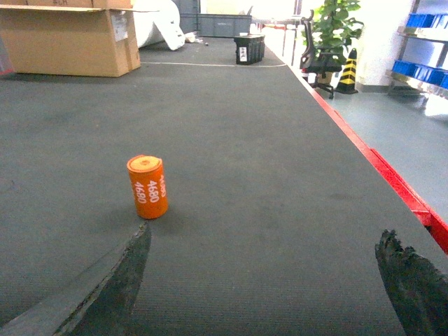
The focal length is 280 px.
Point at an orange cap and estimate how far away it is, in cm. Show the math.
Position in the image: (148, 187)
Endpoints: (143, 155), (153, 218)
Size in the image = √((153 - 143)² + (218 - 155)²) = 64 px
Physical size ≈ 8.9 cm
Distance from the camera = focal length · physical size / size in the image = 280 · 8.9 / 64 = 38.9 cm
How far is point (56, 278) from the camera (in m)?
0.309
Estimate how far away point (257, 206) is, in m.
0.423
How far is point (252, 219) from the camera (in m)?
0.397
